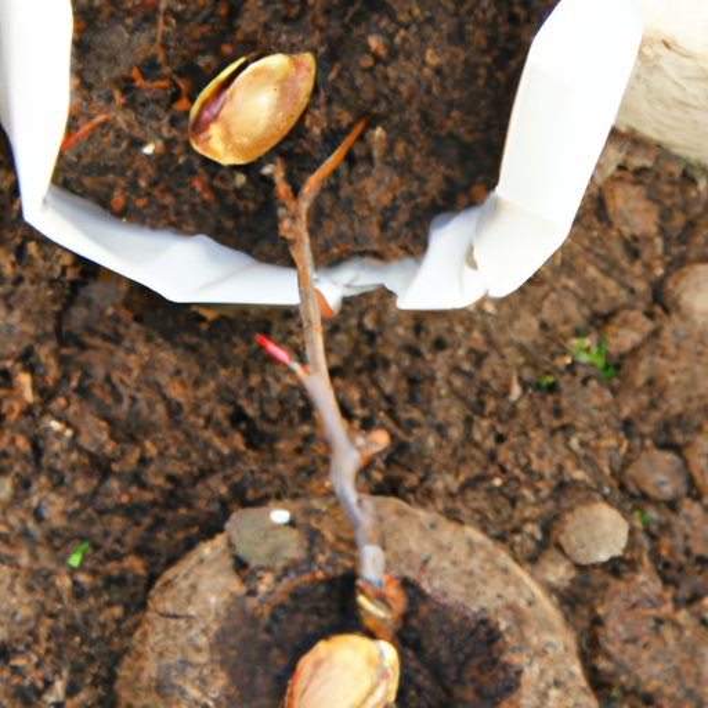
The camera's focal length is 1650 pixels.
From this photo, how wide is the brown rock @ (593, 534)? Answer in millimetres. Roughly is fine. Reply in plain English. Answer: Just about 9 millimetres.
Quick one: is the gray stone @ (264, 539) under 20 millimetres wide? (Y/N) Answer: Y
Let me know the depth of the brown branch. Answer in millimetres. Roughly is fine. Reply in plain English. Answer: Maybe 231 millimetres.
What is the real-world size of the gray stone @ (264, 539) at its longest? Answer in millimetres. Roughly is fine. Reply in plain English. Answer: Approximately 13 millimetres.
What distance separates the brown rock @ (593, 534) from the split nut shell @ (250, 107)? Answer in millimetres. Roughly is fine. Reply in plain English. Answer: It's about 84 millimetres.
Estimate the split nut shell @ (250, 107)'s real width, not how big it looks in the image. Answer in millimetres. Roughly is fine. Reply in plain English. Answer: About 13 millimetres.
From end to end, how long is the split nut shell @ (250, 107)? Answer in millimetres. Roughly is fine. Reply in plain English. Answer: 22 millimetres, roughly.
